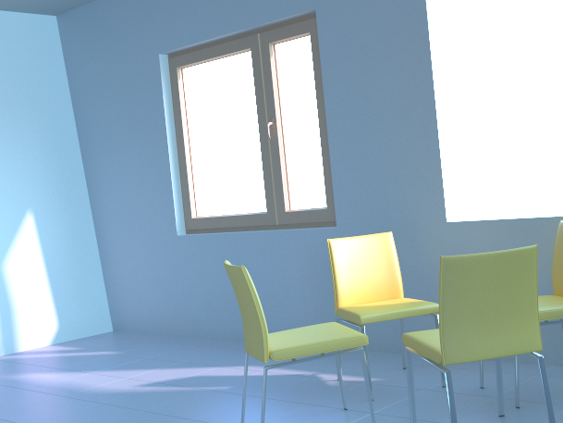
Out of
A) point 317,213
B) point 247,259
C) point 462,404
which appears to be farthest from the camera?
point 247,259

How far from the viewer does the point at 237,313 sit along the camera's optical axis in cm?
541

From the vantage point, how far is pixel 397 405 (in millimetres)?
3478

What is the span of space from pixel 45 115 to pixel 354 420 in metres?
4.02

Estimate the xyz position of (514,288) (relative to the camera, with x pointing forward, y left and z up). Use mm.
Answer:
(2694, -777, -256)

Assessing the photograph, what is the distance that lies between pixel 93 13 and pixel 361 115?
269 centimetres

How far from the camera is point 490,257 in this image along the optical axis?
8.67 ft

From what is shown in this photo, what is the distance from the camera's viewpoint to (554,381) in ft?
11.7

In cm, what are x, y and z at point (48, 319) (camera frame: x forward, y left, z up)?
(610, 169, -79)

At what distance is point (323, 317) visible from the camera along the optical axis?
4.88 meters

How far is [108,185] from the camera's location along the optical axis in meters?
6.31

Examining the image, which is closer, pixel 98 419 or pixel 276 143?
pixel 98 419

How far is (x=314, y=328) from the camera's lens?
3.40m

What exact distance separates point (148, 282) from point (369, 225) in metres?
2.14

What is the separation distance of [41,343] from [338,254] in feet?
9.72

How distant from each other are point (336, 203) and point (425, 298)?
2.58 ft

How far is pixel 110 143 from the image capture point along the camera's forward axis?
624 cm

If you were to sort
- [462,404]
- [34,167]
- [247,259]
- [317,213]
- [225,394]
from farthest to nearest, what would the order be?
[34,167] > [247,259] > [317,213] > [225,394] > [462,404]

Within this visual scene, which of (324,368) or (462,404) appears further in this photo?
(324,368)

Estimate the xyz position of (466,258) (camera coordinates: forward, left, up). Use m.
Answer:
(2.63, -0.60, -0.15)

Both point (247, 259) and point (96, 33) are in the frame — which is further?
point (96, 33)

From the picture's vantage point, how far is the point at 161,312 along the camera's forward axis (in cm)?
598

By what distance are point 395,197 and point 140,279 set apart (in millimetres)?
2452
